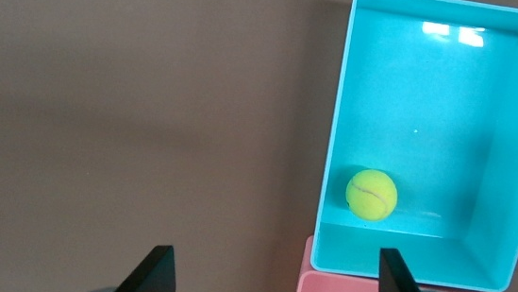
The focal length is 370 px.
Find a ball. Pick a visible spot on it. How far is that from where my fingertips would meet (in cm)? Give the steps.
Where the fingertips would meet: at (280, 258), depth: about 16.4 cm
Ball: at (371, 194), depth: about 45.1 cm
Forward = object depth - fingertip depth = 45.1 - 16.4 = 28.7 cm
Right of the fingertips: about 9.4 cm
Down from the fingertips: about 2.5 cm
Total distance = sqrt(forward^2 + right^2 + down^2) = sqrt(28.7^2 + 9.4^2 + 2.5^2) = 30.3 cm
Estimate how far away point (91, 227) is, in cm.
51.8
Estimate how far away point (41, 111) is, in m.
0.481
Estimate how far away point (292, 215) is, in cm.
51.7
